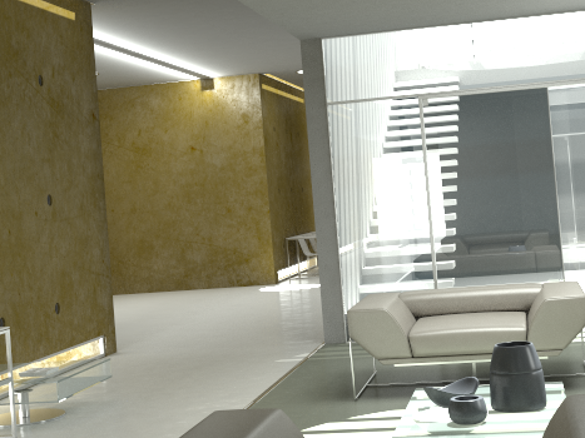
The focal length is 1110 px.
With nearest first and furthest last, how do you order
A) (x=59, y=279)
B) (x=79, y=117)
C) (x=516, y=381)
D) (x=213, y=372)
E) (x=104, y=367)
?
(x=516, y=381), (x=104, y=367), (x=213, y=372), (x=59, y=279), (x=79, y=117)

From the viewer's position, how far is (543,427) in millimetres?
4951

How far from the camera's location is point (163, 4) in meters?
10.8

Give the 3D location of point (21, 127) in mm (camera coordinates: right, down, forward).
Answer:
(-2147, -733, 8815)

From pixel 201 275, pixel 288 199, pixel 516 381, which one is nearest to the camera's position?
pixel 516 381

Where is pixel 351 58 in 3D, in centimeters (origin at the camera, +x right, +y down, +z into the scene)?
(52, -142, 973)

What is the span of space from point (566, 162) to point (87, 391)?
171 inches

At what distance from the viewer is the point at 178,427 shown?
6673 millimetres

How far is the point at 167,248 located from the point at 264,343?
24.9 feet

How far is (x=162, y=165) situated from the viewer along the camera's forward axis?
17578 millimetres

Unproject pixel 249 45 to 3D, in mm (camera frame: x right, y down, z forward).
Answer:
(-545, -2223, 14136)

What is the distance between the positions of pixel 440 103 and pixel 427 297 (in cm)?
247

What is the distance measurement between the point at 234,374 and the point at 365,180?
7.30 feet

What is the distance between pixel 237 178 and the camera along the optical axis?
17326 millimetres

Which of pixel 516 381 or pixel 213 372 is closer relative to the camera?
pixel 516 381

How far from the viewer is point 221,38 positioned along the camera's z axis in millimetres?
13303

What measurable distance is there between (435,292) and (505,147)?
7.39 ft

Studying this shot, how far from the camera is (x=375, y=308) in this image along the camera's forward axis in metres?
6.99

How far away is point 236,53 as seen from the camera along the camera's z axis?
14.7 m

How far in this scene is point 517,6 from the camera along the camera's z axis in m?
8.90

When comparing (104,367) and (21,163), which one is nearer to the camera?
(104,367)

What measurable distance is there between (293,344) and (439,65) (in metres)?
2.79

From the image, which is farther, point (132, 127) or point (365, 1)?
point (132, 127)
